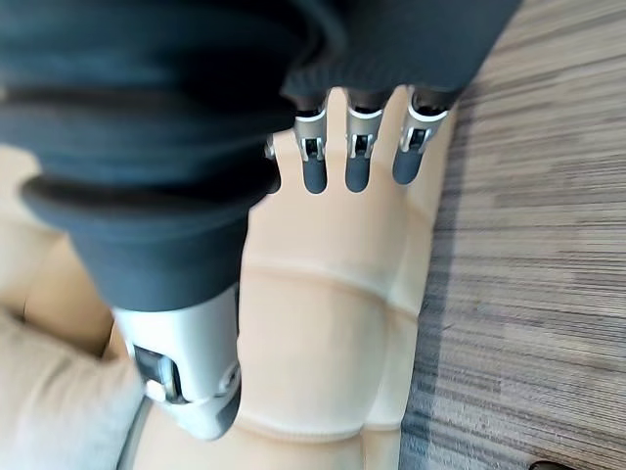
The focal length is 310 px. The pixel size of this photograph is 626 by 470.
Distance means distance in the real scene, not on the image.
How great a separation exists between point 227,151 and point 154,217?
16 millimetres

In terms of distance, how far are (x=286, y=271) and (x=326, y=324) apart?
83 mm

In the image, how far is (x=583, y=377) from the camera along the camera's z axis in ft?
1.582

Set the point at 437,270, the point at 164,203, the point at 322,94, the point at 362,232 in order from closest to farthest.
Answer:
the point at 164,203 < the point at 322,94 < the point at 362,232 < the point at 437,270

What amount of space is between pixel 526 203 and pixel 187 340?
0.732 m

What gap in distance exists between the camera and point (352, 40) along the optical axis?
6.1 centimetres

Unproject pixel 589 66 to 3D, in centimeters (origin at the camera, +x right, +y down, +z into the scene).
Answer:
(59.0, -37.3, 61.8)

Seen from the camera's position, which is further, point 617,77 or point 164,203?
point 617,77

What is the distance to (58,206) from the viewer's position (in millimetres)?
48

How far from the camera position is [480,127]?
71.5 cm

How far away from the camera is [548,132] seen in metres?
0.627

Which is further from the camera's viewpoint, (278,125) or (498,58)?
(498,58)

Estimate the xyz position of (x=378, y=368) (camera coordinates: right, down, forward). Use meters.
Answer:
(0.109, 0.165, 0.428)

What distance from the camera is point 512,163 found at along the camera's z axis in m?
0.651

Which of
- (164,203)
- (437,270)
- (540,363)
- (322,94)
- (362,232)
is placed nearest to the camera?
(164,203)

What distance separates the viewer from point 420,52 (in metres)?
0.066

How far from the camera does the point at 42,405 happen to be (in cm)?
43.2

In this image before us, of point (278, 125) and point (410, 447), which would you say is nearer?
point (278, 125)

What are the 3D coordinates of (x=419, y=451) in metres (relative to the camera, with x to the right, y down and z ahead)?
(0.224, 0.379, 0.579)

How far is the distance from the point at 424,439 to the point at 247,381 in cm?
41.7

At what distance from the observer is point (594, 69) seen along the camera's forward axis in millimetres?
612

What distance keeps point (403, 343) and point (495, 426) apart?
0.212 m

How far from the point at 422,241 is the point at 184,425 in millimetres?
567
